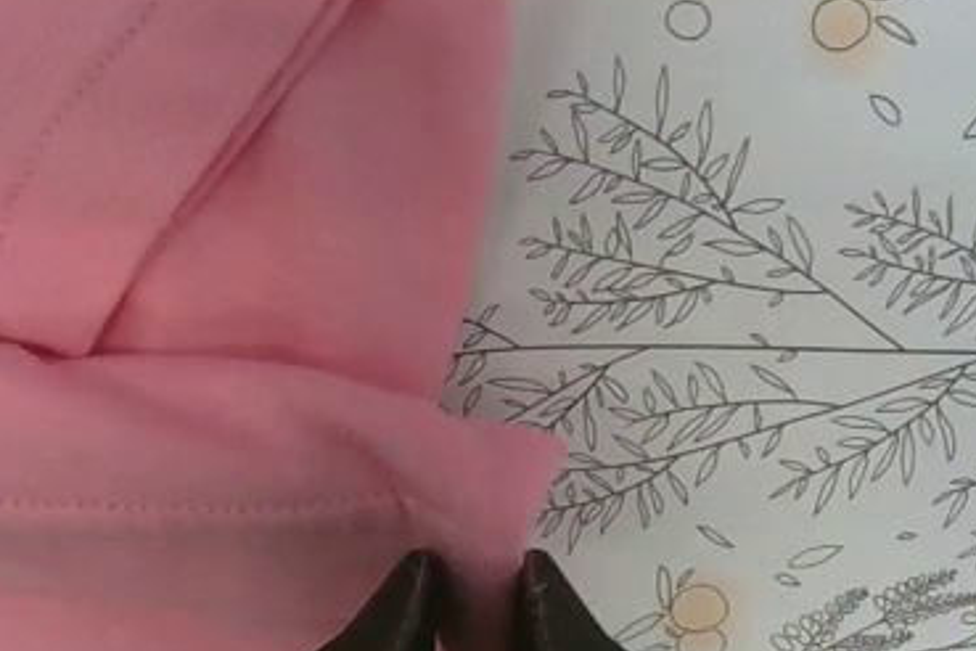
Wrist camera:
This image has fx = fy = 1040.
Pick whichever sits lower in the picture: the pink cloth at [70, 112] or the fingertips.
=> In the picture, the fingertips appear lower than the pink cloth at [70, 112].
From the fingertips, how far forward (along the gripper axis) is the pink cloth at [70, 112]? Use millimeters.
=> About 41mm along the axis.
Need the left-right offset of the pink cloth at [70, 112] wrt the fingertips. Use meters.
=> Estimate: 0.054m left.
